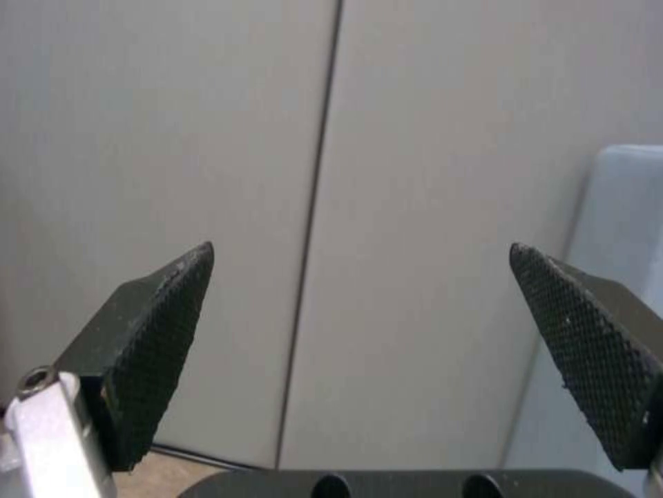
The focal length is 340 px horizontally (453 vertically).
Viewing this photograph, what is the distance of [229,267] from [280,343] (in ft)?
0.448

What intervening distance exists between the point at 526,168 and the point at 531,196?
35mm

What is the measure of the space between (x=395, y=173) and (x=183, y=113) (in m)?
0.332

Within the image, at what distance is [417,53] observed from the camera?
47.6 cm

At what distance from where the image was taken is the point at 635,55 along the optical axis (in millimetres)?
465

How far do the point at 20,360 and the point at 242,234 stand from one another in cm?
48.9

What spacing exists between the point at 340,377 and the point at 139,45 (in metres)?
0.516

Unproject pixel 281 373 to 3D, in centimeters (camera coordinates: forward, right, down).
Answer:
(62.1, -9.4, 17.4)

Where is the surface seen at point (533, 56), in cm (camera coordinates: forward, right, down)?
(46.9, 28.4, -20.3)

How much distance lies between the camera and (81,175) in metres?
0.540

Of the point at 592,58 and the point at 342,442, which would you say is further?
the point at 342,442

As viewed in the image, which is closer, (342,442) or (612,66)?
(612,66)

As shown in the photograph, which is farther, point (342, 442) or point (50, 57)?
point (342, 442)

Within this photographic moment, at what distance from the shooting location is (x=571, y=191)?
1.691ft

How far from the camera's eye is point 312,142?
0.514m

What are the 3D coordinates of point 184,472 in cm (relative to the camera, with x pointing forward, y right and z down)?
(66.1, -29.5, 33.4)

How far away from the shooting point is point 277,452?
2.190 feet

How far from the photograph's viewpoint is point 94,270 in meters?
0.582

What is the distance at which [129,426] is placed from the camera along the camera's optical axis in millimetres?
76

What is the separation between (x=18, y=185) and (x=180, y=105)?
11.91 inches

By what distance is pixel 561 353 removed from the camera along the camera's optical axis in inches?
3.73
